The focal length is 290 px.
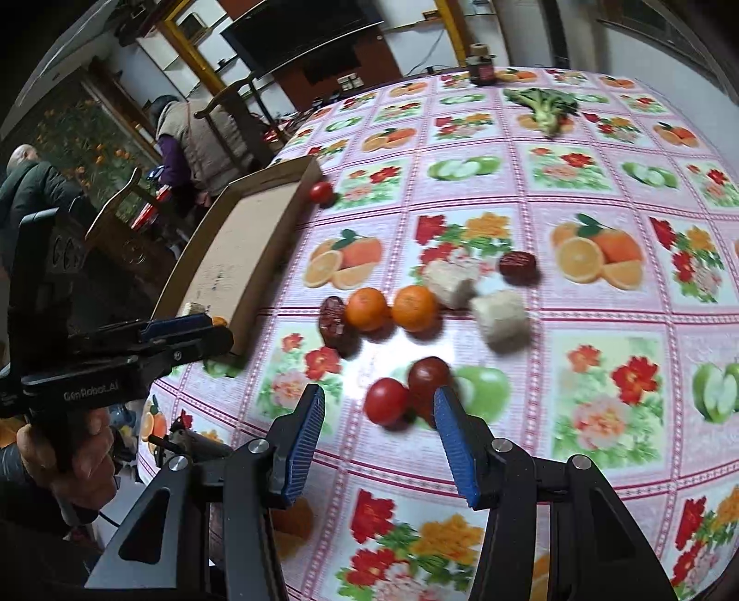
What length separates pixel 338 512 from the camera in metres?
0.170

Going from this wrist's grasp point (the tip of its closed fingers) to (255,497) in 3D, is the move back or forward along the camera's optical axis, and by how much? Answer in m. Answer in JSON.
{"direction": "back", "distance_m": 0.072}

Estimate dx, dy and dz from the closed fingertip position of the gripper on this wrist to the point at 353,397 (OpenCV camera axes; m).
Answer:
(-0.019, 0.024, 0.081)

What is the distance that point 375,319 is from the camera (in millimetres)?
214

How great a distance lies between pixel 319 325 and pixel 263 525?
181mm

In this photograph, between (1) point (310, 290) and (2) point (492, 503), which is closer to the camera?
(2) point (492, 503)

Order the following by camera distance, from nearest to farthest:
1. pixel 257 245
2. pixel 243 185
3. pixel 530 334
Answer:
pixel 530 334 < pixel 257 245 < pixel 243 185

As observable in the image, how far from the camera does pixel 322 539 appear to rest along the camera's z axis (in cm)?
16.2

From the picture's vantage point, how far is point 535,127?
0.277 meters

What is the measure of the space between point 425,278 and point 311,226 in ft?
0.642

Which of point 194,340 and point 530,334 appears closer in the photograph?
point 194,340

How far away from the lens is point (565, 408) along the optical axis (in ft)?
0.482

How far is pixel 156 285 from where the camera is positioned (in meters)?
0.759

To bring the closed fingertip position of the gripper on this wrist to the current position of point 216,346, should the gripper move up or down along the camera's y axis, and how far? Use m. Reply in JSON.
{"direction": "up", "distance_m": 0.020}

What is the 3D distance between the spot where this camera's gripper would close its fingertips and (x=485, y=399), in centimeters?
8.4

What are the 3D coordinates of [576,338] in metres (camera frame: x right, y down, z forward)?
(0.139, 0.014, 0.163)

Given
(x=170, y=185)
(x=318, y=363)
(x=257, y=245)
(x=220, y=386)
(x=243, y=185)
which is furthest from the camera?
(x=170, y=185)

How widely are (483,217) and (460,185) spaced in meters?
0.059

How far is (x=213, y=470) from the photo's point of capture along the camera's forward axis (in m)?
0.068

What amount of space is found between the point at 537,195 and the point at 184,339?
0.312 metres

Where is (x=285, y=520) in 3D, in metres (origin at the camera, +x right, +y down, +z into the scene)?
(-0.074, 0.163, 0.179)

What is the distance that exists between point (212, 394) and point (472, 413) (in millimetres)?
267

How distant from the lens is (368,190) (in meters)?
0.330

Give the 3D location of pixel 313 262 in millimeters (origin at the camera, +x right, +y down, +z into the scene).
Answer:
(-70, -60, 303)

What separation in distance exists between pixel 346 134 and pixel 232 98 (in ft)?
3.371

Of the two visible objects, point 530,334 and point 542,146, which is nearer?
point 530,334

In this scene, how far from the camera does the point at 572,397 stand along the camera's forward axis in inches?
5.81
